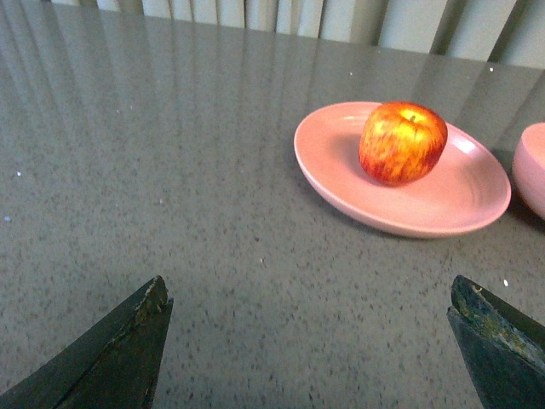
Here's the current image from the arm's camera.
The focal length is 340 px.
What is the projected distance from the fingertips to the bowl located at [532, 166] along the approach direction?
approx. 0.180 m
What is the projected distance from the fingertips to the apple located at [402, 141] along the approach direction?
approx. 0.183 m
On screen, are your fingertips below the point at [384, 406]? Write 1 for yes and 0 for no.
0
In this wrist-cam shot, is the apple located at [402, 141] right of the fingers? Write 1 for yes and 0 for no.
1
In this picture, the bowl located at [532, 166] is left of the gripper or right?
right
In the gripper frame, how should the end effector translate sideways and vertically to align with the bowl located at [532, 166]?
0.206 m right and 0.039 m down
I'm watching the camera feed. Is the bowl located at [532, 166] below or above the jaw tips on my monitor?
above
